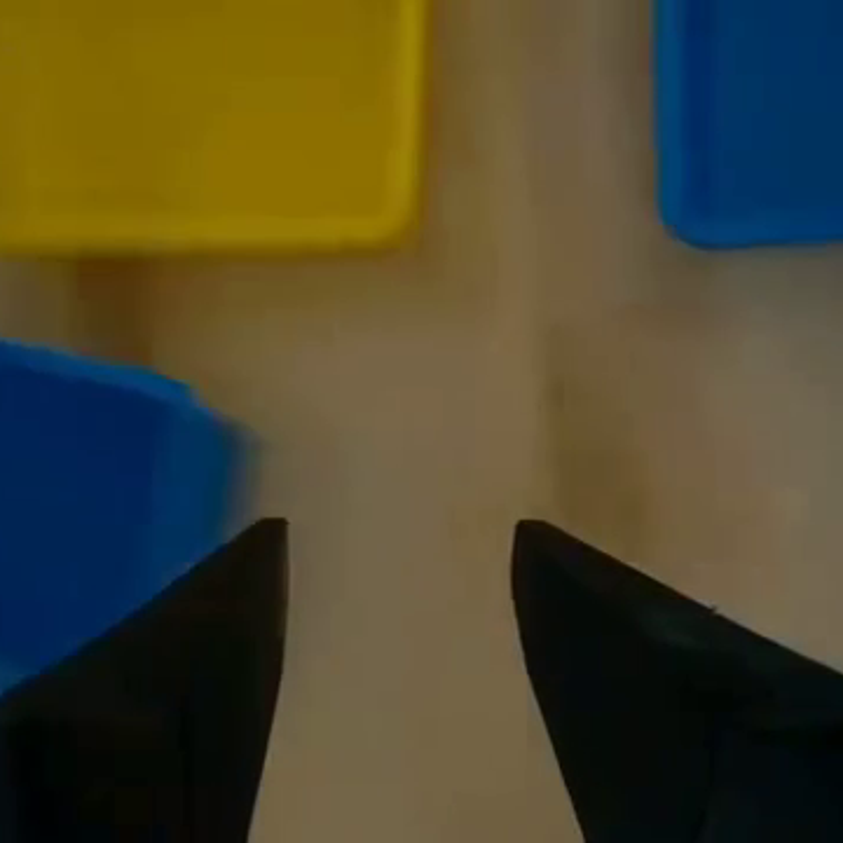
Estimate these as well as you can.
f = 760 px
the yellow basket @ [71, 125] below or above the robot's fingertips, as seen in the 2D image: above
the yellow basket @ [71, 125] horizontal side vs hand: left
